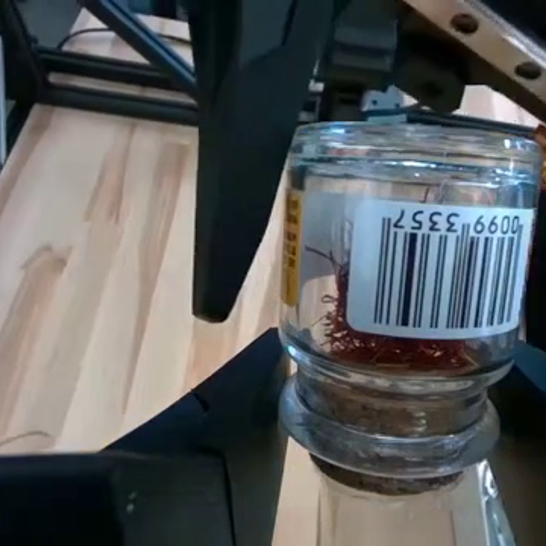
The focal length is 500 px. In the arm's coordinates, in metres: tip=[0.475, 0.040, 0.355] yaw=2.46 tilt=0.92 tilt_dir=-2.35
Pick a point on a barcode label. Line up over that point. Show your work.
Barcode label: pixel (443, 273)
Spot straight below the gripper: (389, 354)
Offset right in the picture ≈ -0.001 m
Offset up in the picture ≈ -0.006 m, ignoring height (the point only appears above the landing spot because of the viewpoint)
Picture right, in the arm's axes = (cos(yaw), sin(yaw)) = (cos(2.46), sin(2.46)) = (-0.777, 0.630)
Picture up, in the arm's axes = (-sin(yaw), cos(yaw)) = (-0.630, -0.777)
Move = offset right * picture right + offset up * picture up = -0.001 * (-0.777, 0.630) + (-0.006) * (-0.630, -0.777) = (0.005, 0.004) m
Target = tip + move = (0.475, 0.040) + (0.005, 0.004) = (0.480, 0.044) m
Length of the move = sqrt(0.005^2 + 0.004^2) = 0.006 m
Already lined up (within 0.02 m)? 0.006 < 0.02, so yes
